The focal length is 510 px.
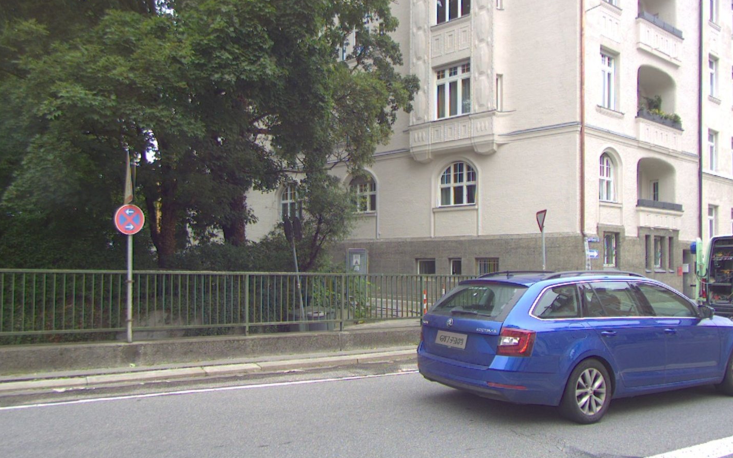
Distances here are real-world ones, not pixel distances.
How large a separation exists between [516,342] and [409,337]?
114 cm

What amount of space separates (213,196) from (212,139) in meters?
3.13

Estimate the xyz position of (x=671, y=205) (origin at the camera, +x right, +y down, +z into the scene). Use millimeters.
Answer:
(13398, -964, 23758)

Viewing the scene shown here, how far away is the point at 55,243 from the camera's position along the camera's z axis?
38.6 ft

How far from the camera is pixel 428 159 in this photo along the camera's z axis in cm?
2298

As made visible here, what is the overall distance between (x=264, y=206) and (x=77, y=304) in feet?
55.8

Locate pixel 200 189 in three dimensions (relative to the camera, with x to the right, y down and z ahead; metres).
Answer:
(-3.86, -0.88, 11.55)

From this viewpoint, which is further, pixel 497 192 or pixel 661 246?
pixel 661 246

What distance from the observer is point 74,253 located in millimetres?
11905

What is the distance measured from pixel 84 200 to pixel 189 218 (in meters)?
3.76

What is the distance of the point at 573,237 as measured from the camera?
63.6 feet

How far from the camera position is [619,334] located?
5.45m

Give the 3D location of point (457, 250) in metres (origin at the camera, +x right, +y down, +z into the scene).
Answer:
(3.81, 0.89, 21.80)

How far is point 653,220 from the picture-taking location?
75.6 feet

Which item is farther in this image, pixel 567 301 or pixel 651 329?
pixel 567 301

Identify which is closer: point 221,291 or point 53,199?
point 53,199

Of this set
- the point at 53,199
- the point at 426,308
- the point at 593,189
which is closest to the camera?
the point at 426,308

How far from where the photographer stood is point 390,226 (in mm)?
23826

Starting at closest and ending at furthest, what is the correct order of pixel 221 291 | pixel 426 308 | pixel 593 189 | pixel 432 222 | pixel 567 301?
1. pixel 426 308
2. pixel 567 301
3. pixel 221 291
4. pixel 593 189
5. pixel 432 222

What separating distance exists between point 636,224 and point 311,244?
1448cm

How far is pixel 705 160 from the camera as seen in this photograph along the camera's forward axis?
27520 millimetres

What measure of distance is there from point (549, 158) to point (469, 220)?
12.5 ft

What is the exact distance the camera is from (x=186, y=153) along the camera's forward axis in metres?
13.7
